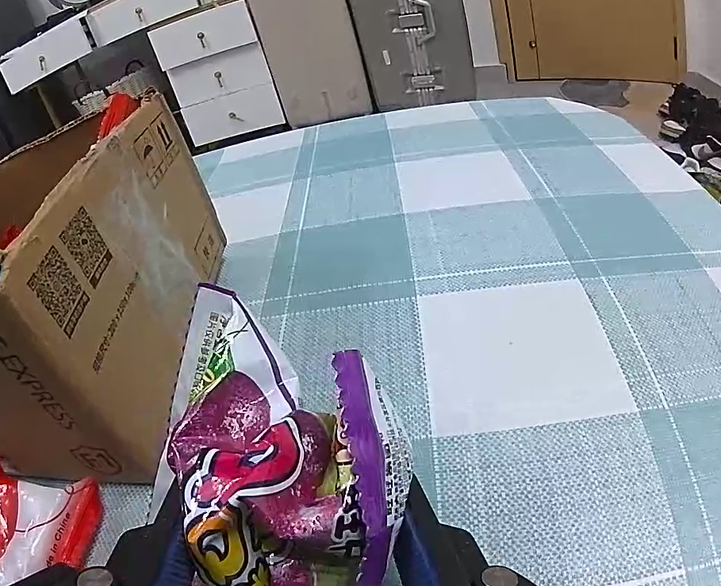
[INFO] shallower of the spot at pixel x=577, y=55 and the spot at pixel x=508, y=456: spot at pixel x=508, y=456
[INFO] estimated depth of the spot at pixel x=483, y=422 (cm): 16.5
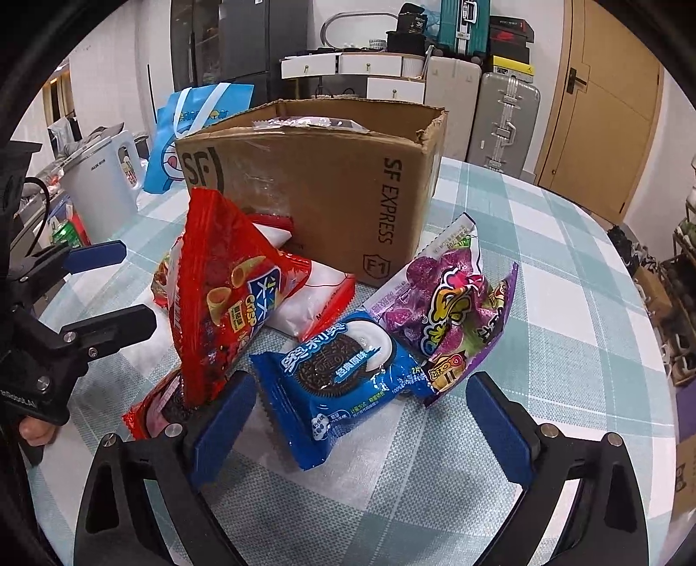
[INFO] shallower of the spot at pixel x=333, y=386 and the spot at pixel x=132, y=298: spot at pixel x=333, y=386
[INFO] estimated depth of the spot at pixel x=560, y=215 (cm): 31.1
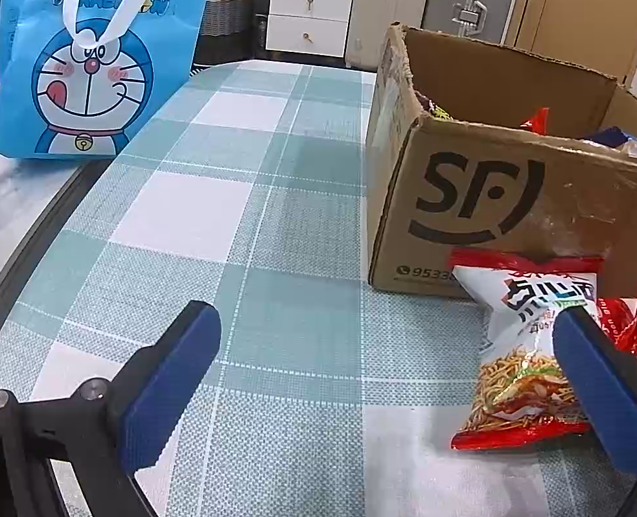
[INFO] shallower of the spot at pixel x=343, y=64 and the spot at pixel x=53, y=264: spot at pixel x=53, y=264
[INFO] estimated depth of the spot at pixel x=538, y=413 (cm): 14.5
